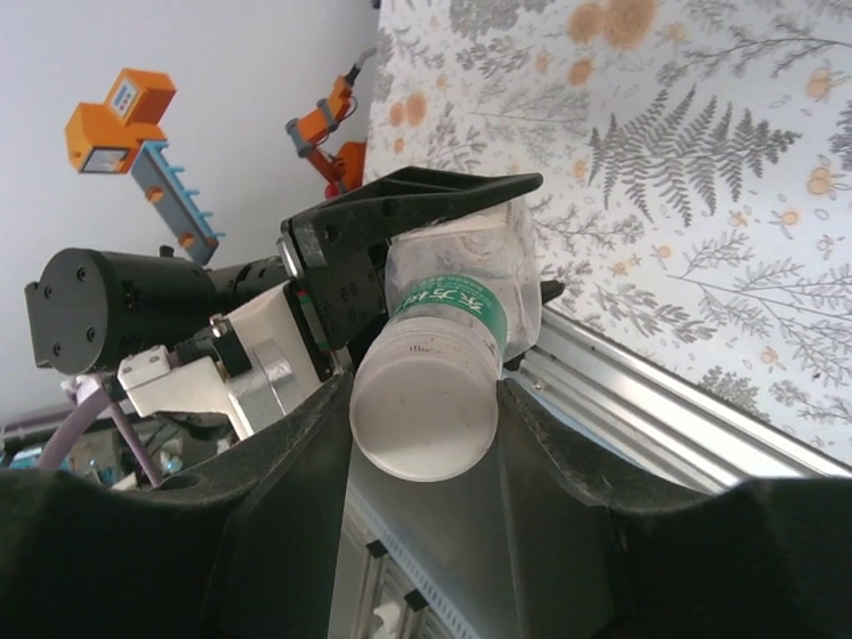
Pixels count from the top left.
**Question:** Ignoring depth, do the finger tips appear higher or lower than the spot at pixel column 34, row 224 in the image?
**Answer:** lower

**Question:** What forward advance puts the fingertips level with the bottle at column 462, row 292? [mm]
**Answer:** approx. 35 millimeters

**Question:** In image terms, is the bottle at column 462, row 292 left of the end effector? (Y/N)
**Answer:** N

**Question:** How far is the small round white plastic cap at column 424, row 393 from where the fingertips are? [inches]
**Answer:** approx. 0.7 inches

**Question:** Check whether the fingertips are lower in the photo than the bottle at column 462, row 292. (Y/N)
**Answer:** Y

